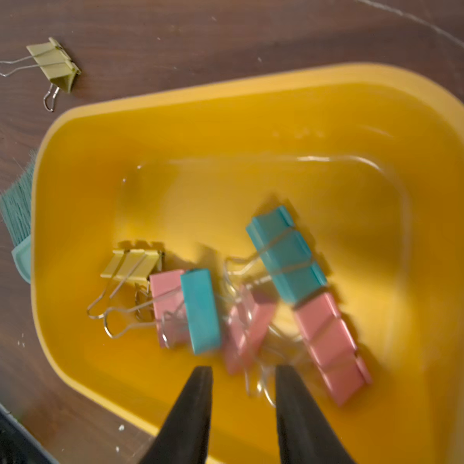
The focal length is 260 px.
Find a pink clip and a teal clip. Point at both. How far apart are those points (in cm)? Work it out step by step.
Pink clip: at (247, 331), depth: about 17.0 cm
Teal clip: at (285, 252), depth: about 16.0 cm
Gap in the image plane: about 5.4 cm
Depth gap = 17.0 - 16.0 = 1.0 cm
Straight-line distance = sqrt(gap in the image plane^2 + depth gap^2) = sqrt(5.4^2 + 1.0^2) = 5.5 cm
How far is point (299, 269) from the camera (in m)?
0.158
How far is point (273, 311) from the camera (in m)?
0.173
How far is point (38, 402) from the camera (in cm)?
32.1
